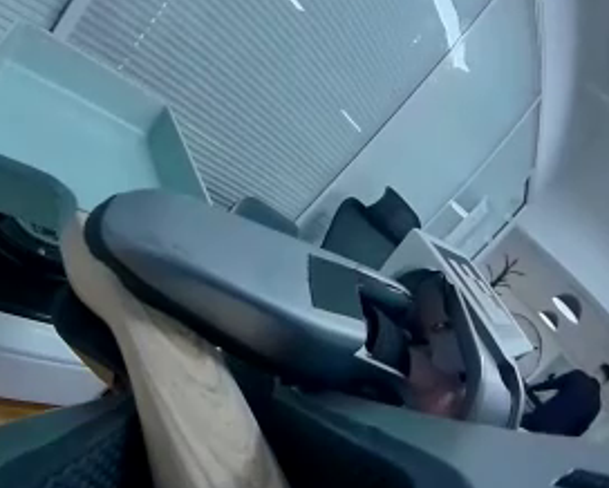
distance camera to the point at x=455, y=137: 62.8 in
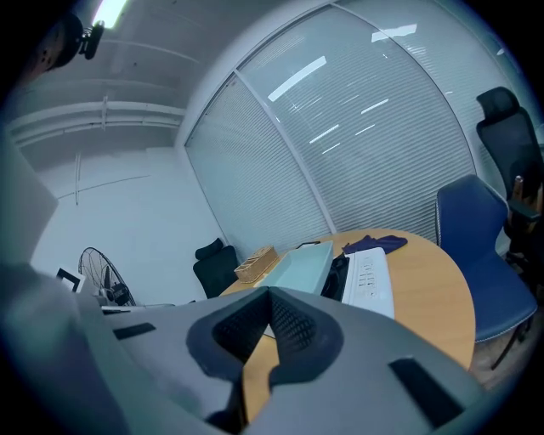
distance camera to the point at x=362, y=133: 21.6 in
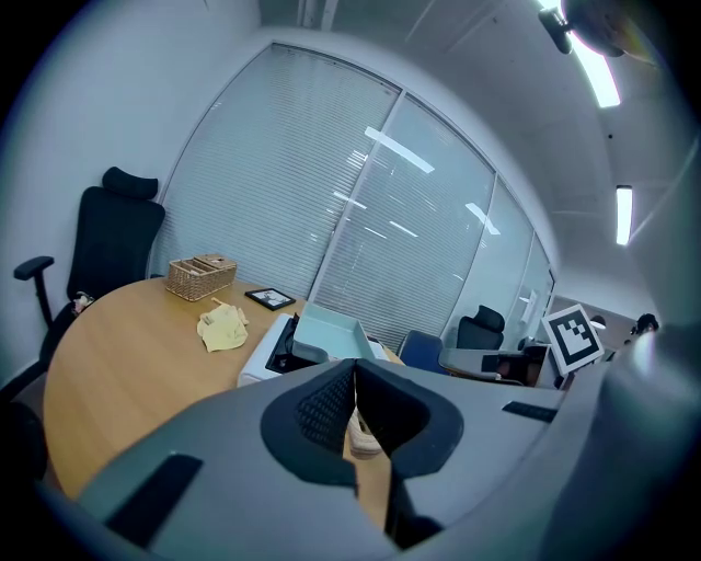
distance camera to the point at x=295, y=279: 34.8 in
